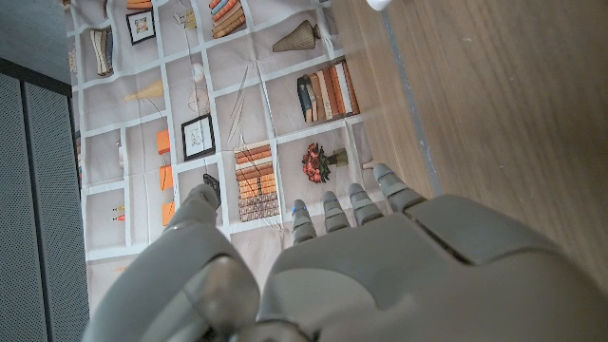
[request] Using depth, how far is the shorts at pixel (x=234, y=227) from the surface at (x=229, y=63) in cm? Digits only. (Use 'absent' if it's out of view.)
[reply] absent
[request] Along the viewing direction, how far away is the surface at (x=490, y=112) in cm? Digits only.
[reply] 14.1
[request] Work out how far the surface at (x=418, y=150) is from the surface at (x=199, y=182). Give it in cm. Digits only.
[reply] 53.8
[request] Work out how far the bookshelf backdrop at pixel (x=219, y=114) is from the camera's viewpoint. Give it in cm. Digits only. (Use 'absent' if it's out of view.)
[reply] 60.2
